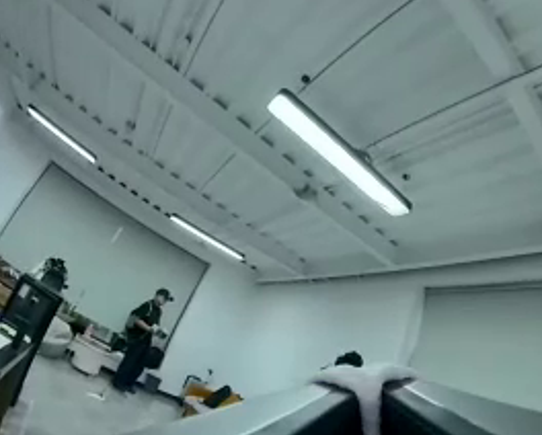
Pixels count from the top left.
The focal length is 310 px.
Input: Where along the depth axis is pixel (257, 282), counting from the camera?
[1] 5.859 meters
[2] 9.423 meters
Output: 1
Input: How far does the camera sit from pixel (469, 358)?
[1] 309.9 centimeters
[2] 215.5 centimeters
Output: 2
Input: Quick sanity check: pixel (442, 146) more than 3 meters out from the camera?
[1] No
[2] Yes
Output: 1
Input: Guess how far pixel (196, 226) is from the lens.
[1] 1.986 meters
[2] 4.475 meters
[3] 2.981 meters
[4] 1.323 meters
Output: 2
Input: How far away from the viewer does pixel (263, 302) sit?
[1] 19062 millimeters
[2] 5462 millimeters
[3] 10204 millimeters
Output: 2
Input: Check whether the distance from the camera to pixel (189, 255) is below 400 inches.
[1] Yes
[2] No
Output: 1
